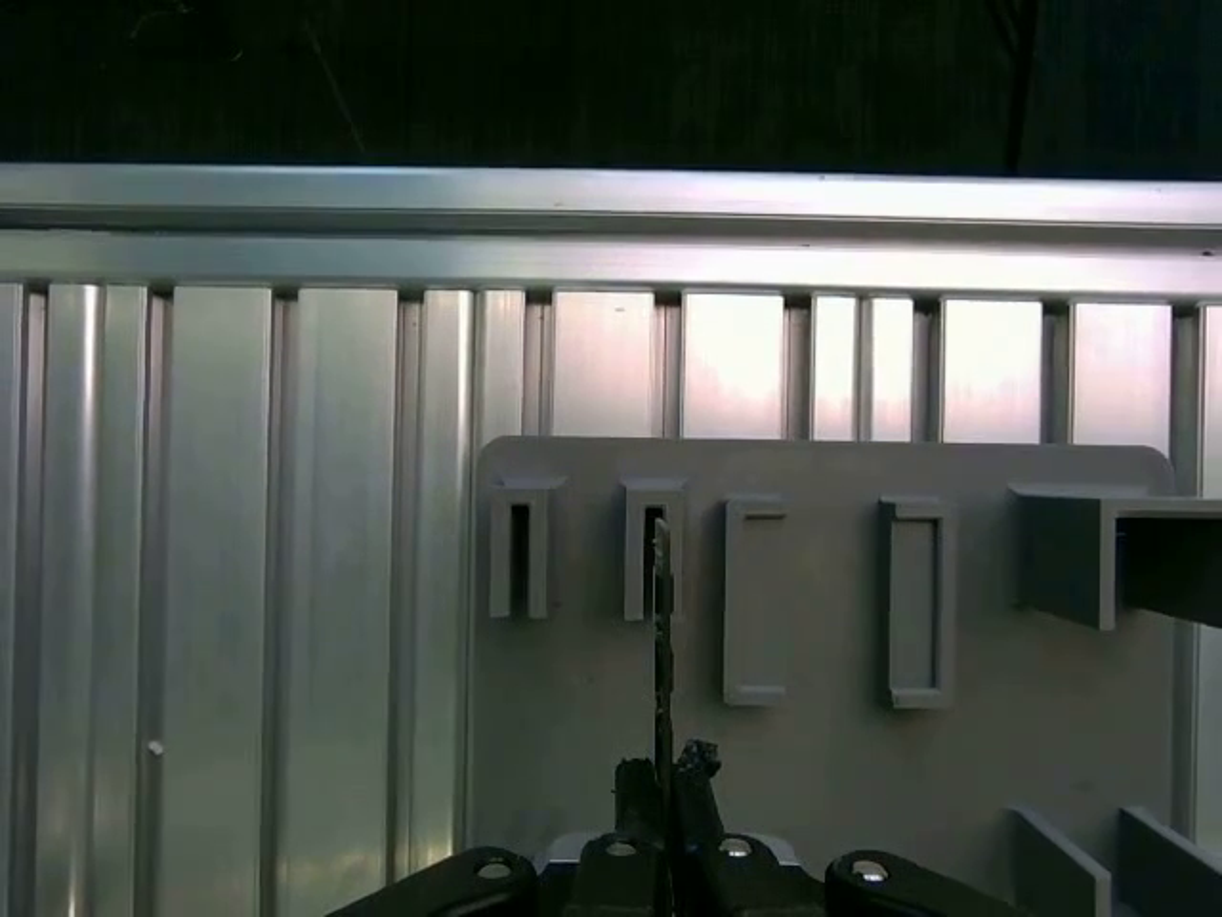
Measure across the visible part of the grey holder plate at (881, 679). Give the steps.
Real size: about 20.9 cm
Opposite edges: (472, 659), (1173, 676)
Apparent size = sqrt((1173 - 472)^2 + (676 - 659)^2) = 701 px
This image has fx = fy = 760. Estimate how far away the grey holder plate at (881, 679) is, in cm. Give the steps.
Depth = focal length * real size / apparent size = 760 * 20.9 / 701 = 22.7 cm
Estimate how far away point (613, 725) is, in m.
0.22
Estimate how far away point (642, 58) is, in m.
1.03
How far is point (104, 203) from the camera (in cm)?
23.0
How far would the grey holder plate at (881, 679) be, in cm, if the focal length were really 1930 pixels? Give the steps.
Depth = focal length * real size / apparent size = 1930 * 20.9 / 701 = 57.5 cm
